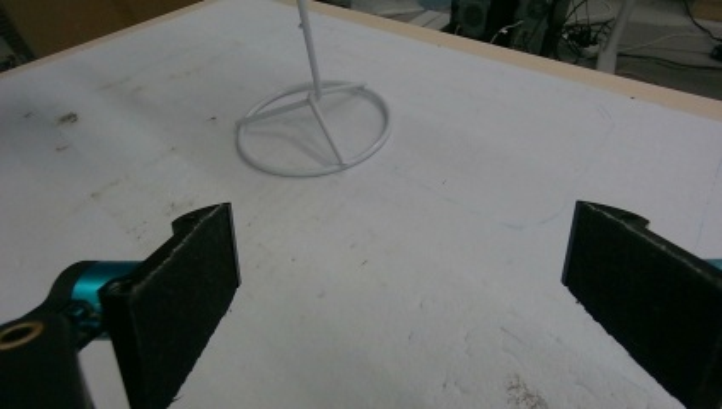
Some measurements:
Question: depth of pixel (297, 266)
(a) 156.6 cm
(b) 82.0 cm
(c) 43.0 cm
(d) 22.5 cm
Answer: (d)

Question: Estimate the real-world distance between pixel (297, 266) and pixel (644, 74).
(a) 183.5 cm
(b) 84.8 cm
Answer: (a)

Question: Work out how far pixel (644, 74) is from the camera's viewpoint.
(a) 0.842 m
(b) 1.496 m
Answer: (b)

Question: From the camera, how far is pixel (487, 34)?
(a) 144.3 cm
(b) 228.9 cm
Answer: (a)

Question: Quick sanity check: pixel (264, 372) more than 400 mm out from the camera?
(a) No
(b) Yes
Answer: (a)

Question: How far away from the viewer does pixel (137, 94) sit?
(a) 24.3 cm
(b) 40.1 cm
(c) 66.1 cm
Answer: (b)

